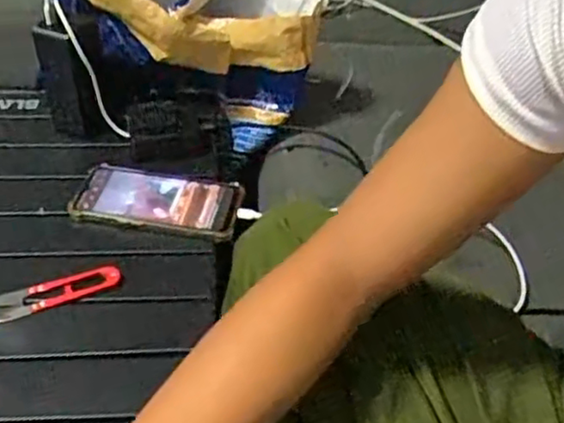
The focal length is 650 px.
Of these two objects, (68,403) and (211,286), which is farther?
(211,286)

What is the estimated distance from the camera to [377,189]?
363 millimetres

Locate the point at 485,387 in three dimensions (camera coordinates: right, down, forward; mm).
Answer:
(147, 127, 473)

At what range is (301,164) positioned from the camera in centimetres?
81.9

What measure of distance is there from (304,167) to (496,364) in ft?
1.280

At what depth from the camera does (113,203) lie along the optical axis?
65.9cm

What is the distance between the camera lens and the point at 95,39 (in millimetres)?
741

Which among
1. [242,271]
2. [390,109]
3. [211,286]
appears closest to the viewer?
[242,271]

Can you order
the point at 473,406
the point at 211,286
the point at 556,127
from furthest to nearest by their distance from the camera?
1. the point at 211,286
2. the point at 473,406
3. the point at 556,127

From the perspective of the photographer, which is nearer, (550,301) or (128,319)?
(128,319)

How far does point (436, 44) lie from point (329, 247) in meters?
0.803

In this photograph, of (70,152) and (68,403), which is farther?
(70,152)

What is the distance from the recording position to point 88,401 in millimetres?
507

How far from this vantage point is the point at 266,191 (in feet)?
2.651

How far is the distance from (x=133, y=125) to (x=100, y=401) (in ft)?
1.129

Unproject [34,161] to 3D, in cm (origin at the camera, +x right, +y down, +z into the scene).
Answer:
(-28.7, -5.8, 75.4)

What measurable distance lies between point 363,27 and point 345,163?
390 mm

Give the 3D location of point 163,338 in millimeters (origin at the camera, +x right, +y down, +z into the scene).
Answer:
(-102, 109, 560)

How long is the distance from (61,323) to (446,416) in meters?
0.329

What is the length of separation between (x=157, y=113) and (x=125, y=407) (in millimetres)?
374

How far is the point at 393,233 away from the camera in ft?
1.132

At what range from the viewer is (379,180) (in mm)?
367

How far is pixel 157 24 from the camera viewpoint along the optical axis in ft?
2.381
